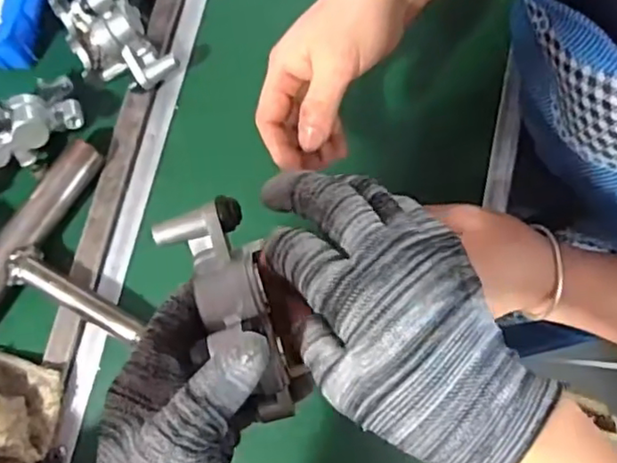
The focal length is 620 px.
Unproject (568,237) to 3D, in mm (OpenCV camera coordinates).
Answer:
(226, 5, 561)

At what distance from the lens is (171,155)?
1.587 feet

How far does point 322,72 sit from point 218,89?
0.532 ft

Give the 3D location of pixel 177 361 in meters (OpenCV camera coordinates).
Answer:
(-0.060, 0.059, 0.277)

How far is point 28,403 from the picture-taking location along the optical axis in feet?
1.384

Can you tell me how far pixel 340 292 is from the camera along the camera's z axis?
0.798 feet

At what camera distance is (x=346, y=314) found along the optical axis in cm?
24.1

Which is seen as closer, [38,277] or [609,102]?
[609,102]

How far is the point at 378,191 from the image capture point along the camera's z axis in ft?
0.904

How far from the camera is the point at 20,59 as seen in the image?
48.2cm

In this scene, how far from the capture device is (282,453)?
16.78 inches

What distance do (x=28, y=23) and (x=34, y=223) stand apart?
0.534ft

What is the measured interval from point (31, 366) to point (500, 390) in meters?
0.334

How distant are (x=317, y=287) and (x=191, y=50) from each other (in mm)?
322

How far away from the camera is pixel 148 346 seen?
0.278m

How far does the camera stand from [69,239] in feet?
1.541

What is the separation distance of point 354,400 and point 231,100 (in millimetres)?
309

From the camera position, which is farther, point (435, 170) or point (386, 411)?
point (435, 170)

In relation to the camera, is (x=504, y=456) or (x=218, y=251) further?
(x=218, y=251)

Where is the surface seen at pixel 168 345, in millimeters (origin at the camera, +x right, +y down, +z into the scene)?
(-65, 52, 279)

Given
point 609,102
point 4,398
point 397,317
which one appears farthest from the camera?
point 4,398

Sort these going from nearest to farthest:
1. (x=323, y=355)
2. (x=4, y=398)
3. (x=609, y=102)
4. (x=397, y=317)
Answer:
1. (x=397, y=317)
2. (x=323, y=355)
3. (x=609, y=102)
4. (x=4, y=398)

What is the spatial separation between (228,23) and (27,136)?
18.6 centimetres
